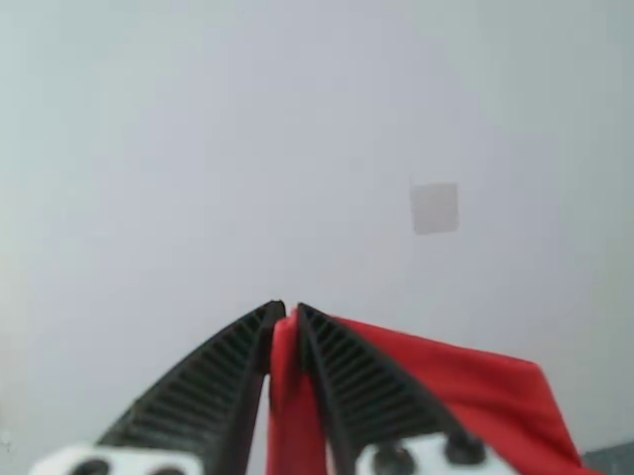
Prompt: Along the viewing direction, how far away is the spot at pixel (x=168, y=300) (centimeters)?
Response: 52.5 cm

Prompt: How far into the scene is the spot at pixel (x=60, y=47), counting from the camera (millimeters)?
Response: 471 mm

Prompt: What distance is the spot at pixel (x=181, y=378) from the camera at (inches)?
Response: 3.8 in

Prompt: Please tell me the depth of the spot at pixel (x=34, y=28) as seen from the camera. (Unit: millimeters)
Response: 465 mm

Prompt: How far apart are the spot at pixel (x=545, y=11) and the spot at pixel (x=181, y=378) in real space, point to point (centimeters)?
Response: 59.1 cm

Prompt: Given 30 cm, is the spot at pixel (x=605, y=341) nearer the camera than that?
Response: Nope

